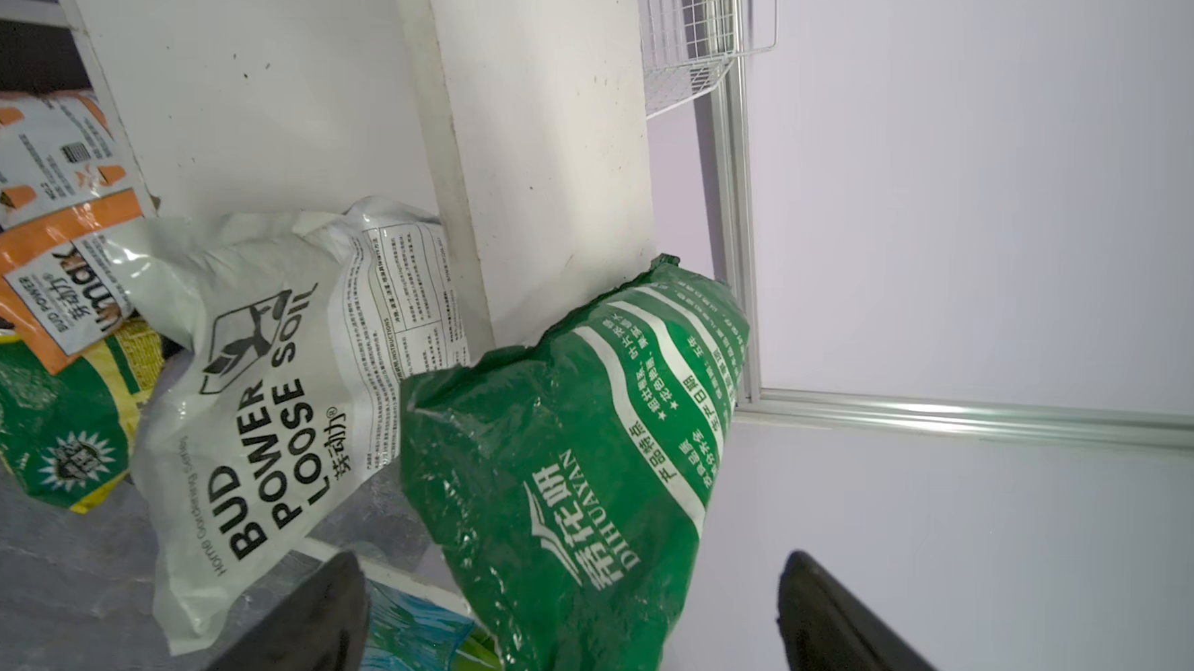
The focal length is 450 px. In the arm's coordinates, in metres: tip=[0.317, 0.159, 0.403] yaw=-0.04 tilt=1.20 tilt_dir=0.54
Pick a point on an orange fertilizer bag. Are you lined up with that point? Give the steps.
Orange fertilizer bag: pixel (50, 190)
Going straight down, the gripper lands at: (143, 479)
Gap right in the image ≈ 0.012 m (measured parallel to the ground, though from here the point appears left of the landing spot)
Gap up in the image ≈ 0.129 m
Image right, in the arm's axes = (cos(yaw), sin(yaw)) = (cos(-0.04), sin(-0.04)) = (0.999, -0.040)
Image up, in the arm's axes = (-sin(yaw), cos(yaw)) = (0.040, 0.999)
Move = gap right · image right + gap up · image up = 0.012 · (0.999, -0.040) + 0.129 · (0.040, 0.999) = (0.017, 0.128) m
Goal = tip + move = (0.317, 0.159) + (0.017, 0.128) = (0.334, 0.287) m
Length of the move = √(0.017² + 0.128²) = 0.129 m
Lined up (within 0.02 m)? 0.129 ≥ 0.02, so no
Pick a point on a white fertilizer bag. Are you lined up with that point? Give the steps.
White fertilizer bag: pixel (310, 305)
Going straight down, the gripper lands at: (143, 479)
Gap right in the image ≈ 0.054 m
Gap up in the image ≈ 0.066 m
Image right, in the arm's axes = (cos(yaw), sin(yaw)) = (cos(-0.04), sin(-0.04)) = (0.999, -0.040)
Image up, in the arm's axes = (-sin(yaw), cos(yaw)) = (0.040, 0.999)
Move = gap right · image right + gap up · image up = 0.054 · (0.999, -0.040) + 0.066 · (0.040, 0.999) = (0.057, 0.064) m
Goal = tip + move = (0.317, 0.159) + (0.057, 0.064) = (0.374, 0.223) m
Length of the move = √(0.057² + 0.064²) = 0.086 m
Lined up (within 0.02 m)? 0.086 ≥ 0.02, so no
